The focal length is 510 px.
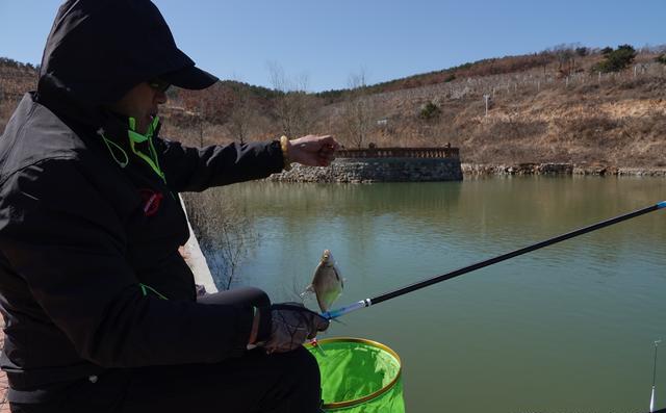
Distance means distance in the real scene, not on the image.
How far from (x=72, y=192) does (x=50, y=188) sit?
0.15 ft

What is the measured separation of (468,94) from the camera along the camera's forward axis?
5006 centimetres

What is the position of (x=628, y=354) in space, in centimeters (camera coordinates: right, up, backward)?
(276, -138, -481)

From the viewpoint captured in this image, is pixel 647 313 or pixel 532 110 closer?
pixel 647 313

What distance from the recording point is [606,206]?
14344 millimetres

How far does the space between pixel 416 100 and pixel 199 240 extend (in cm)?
4681

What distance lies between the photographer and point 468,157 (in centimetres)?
3297

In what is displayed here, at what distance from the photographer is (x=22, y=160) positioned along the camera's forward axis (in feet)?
3.99

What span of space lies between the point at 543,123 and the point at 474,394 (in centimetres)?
3623

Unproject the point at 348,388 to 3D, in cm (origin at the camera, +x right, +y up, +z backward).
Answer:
(8, -99, -279)

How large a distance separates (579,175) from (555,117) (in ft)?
38.8

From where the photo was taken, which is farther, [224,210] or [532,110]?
[532,110]

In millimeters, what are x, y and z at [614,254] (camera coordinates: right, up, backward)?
(4691, -798, -8562)

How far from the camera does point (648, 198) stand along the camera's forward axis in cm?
1585

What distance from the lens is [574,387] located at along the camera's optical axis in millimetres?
4215

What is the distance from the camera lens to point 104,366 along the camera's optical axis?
4.28 ft

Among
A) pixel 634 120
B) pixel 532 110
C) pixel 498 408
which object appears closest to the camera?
pixel 498 408

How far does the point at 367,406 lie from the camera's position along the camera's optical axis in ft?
7.18

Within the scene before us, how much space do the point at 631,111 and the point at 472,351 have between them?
116 ft

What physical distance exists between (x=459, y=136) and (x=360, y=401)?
39042 mm

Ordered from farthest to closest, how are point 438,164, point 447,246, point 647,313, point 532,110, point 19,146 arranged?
point 532,110, point 438,164, point 447,246, point 647,313, point 19,146

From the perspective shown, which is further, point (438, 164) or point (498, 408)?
point (438, 164)

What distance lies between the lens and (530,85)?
46.3 m
